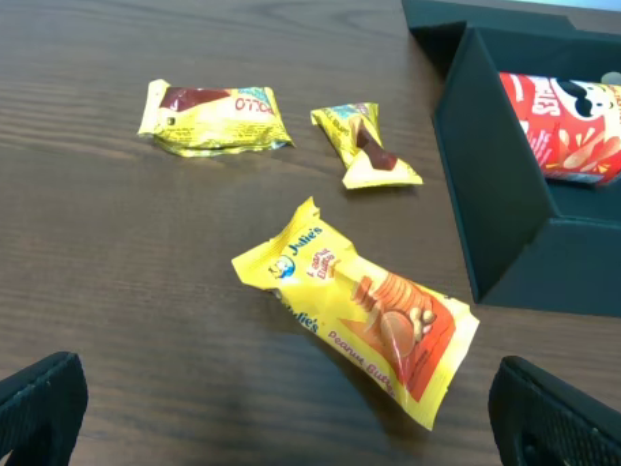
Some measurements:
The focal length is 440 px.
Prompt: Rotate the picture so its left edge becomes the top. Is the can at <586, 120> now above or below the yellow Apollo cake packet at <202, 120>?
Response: below

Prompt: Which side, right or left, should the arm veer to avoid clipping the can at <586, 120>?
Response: left

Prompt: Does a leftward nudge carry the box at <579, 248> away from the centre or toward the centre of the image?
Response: toward the centre

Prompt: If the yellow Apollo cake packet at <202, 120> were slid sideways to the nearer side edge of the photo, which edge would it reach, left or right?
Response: left

